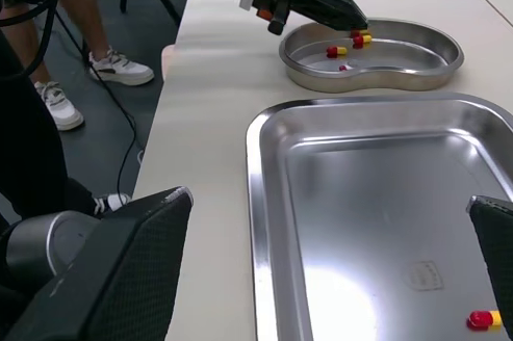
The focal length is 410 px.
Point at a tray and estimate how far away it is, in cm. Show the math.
Pixel: (410, 56)
Endpoints: (281, 58), (462, 52)
Apparent size = sqrt((462 - 281)**2 + (58 - 52)**2) = 181 px
Actual size ~ 17.5 cm
Distance = focal length * actual size / apparent size = 410 * 17.5 / 181 = 39.6 cm
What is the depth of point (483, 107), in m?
0.322
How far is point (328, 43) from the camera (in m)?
0.430
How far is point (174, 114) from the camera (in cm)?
35.2
